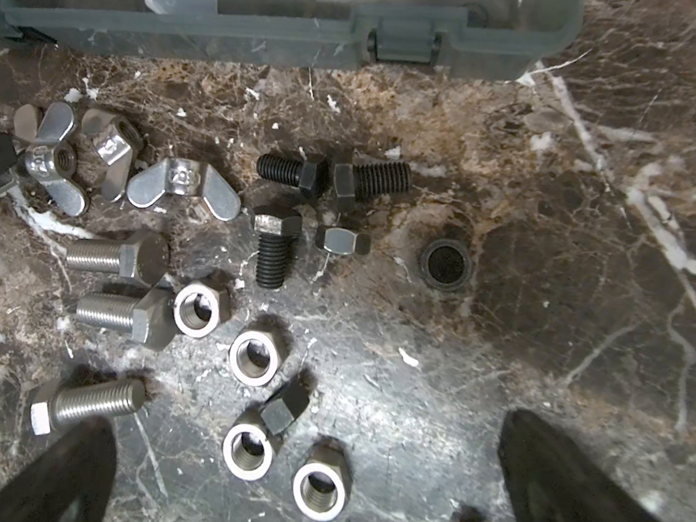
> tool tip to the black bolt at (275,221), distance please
about 9.2 cm
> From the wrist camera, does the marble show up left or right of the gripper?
right
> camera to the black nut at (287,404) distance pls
about 17.3 cm
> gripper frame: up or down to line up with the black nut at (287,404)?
down
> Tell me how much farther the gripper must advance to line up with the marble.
about 8.8 cm
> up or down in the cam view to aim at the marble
up
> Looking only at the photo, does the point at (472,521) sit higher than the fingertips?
no
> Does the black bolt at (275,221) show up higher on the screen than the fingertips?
yes
